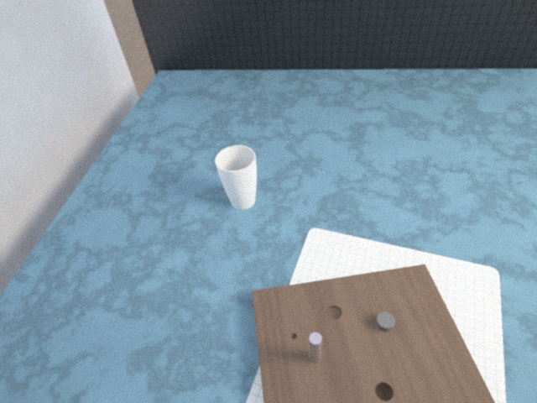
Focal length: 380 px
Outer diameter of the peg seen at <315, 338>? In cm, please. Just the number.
1.1
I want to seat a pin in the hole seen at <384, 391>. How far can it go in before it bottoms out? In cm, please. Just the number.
1.1
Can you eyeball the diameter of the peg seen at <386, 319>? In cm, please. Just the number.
1.7
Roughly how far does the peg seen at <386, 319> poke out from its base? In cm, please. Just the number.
0.9
